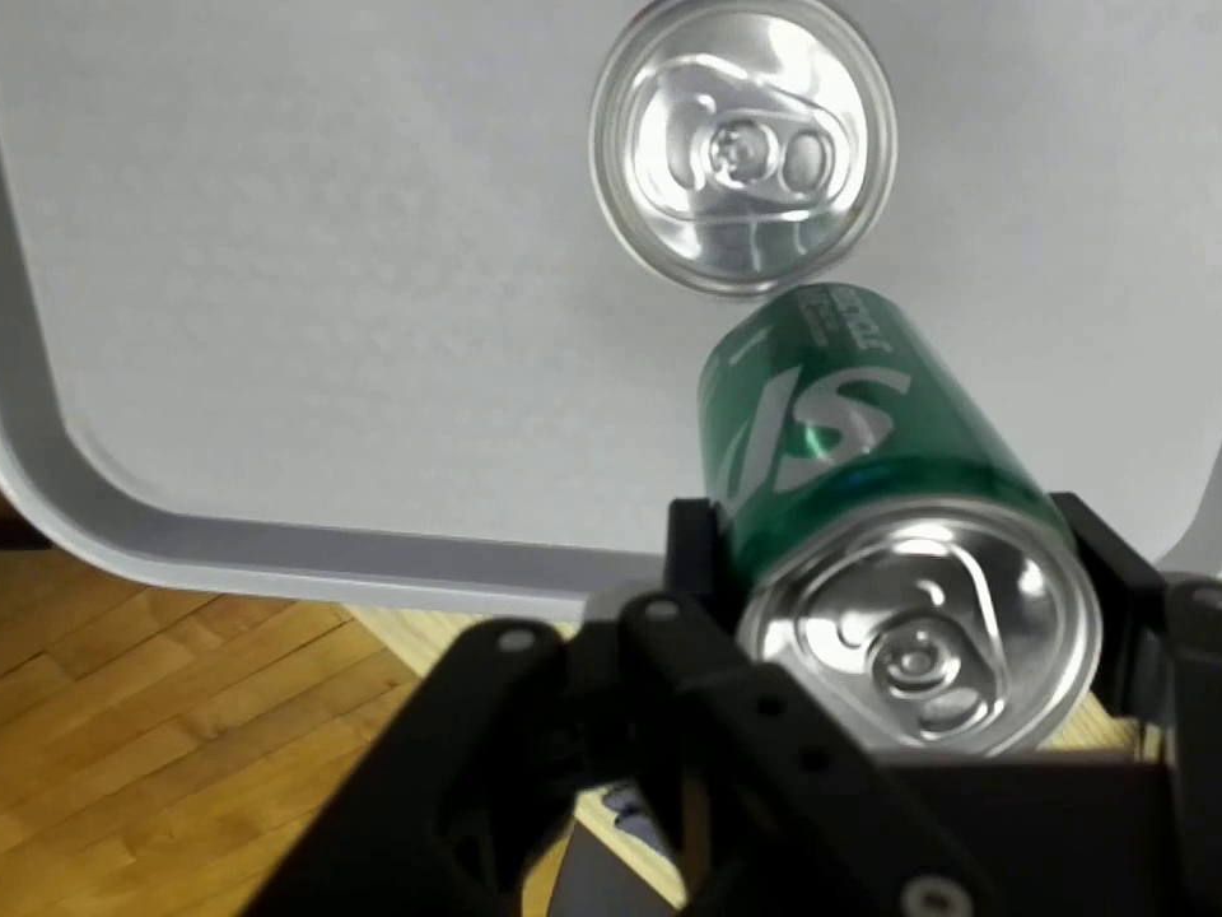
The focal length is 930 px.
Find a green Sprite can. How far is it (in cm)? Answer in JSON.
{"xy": [908, 568], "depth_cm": 13.4}
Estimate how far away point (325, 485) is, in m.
0.312
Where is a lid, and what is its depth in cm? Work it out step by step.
Pixel: (926, 615)
Edges: (744, 615), (1100, 632)
Size in the image = sqrt((1100 - 744)^2 + (632 - 615)^2) = 356 px
Real size ≈ 5.1 cm
Depth = focal length * real size / size in the image = 930 * 5.1 / 356 = 13.3 cm
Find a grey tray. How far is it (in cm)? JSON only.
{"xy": [325, 358], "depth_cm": 29.2}
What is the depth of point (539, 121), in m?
0.260
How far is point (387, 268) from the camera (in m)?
0.279
